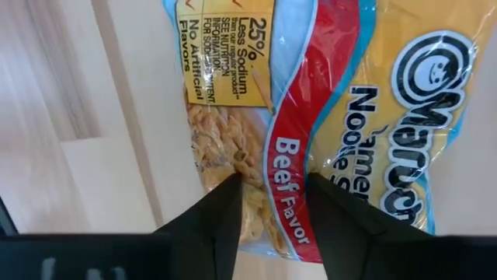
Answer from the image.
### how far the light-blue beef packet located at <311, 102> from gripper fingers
39 mm

